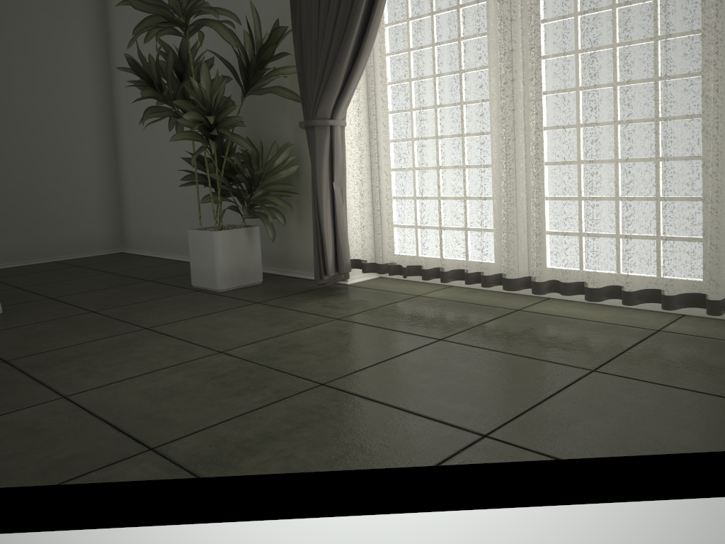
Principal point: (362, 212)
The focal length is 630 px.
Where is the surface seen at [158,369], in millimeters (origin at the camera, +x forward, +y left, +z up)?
(2239, 729, -560)

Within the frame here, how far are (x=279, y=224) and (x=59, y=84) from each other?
2683mm

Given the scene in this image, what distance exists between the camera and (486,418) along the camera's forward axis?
5.51 feet

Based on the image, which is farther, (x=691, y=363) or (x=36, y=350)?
(x=36, y=350)

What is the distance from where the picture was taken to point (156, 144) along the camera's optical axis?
5192 millimetres

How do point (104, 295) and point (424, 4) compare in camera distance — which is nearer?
point (424, 4)

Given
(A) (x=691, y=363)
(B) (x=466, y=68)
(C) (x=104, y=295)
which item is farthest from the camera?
(C) (x=104, y=295)

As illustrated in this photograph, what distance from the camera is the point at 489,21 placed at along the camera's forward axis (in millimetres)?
2807

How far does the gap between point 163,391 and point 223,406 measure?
27cm

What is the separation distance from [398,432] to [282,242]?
261cm

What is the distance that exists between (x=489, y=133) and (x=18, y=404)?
2.11 metres

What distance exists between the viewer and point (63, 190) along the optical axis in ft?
17.8

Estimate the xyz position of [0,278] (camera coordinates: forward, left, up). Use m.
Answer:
(4.56, 2.64, -0.48)

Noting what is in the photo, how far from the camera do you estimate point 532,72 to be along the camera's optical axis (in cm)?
265

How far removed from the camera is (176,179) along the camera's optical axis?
5.01 metres

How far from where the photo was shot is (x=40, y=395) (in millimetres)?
2026

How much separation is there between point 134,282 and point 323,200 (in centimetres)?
160

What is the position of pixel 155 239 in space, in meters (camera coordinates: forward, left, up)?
(5.36, 1.77, -0.23)

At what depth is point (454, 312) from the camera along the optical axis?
288cm

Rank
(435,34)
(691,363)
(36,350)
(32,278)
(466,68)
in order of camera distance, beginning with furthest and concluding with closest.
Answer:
(32,278), (435,34), (466,68), (36,350), (691,363)

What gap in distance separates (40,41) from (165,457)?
15.7 ft

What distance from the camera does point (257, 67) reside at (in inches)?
138

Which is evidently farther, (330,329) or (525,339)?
(330,329)
